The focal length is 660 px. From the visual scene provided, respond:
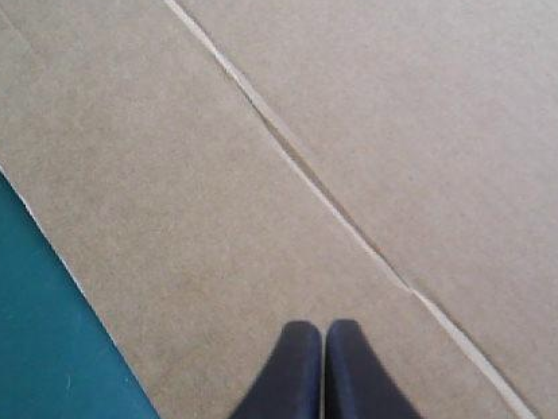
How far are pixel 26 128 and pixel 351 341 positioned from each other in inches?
9.04

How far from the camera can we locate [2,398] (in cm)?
25.1

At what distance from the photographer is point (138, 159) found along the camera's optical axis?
280 mm

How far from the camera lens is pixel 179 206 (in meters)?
0.270

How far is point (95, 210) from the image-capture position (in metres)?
0.275

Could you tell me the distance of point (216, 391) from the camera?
242 millimetres

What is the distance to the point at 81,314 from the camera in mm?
260

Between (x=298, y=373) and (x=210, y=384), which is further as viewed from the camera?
(x=210, y=384)

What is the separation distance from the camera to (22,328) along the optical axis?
260 mm

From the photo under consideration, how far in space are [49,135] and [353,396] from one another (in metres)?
0.235

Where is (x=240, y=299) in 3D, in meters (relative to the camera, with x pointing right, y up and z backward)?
(-0.014, -0.034, -0.253)

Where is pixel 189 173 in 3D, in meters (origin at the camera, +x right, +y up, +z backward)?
(-0.037, 0.015, -0.275)

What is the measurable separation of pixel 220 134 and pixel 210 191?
2.9cm

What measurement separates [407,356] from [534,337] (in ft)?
0.142

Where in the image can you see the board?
[448, 104]

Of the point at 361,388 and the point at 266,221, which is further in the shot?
the point at 266,221

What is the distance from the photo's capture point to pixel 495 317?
0.229 metres
